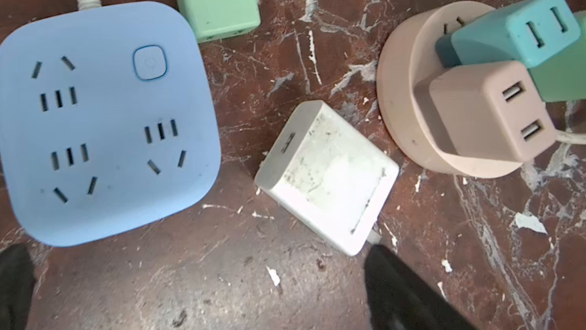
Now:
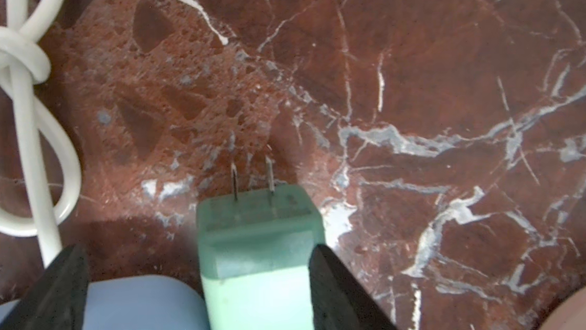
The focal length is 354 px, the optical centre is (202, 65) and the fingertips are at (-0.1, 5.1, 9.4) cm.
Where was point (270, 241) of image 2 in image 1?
out of view
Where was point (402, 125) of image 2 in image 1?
out of view
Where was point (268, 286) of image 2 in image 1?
out of view
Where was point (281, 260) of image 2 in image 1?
out of view
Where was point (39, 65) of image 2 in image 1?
out of view
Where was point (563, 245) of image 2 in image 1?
[384, 2]
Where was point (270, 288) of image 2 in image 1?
out of view
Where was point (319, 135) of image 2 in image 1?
out of view
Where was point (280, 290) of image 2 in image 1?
out of view
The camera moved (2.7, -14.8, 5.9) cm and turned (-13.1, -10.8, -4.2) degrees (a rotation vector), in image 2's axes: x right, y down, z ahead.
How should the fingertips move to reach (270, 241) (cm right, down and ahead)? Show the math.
In image 1: out of view, so can't triangulate
Estimated depth ≈ 11.0 cm
Right of the camera ≈ 2.1 cm
Down from the camera ≈ 5.1 cm
Offset = (right, down, depth) − fingertips = (2.1, 5.1, 11.0) − (-0.1, 5.1, 9.4) = (2.2, 0.0, 1.6) cm
If I closed now, would that point be between the fingertips? maybe
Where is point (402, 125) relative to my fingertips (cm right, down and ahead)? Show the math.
In image 1: out of view, so can't triangulate
Estimated depth ≈ 13.5 cm
Right of the camera ≈ 7.6 cm
Down from the camera ≈ 2.1 cm
Offset = (right, down, depth) − fingertips = (7.6, 2.1, 13.5) − (-0.1, 5.1, 9.4) = (7.7, -3.0, 4.1) cm
If I closed now, would that point be between the fingertips? no
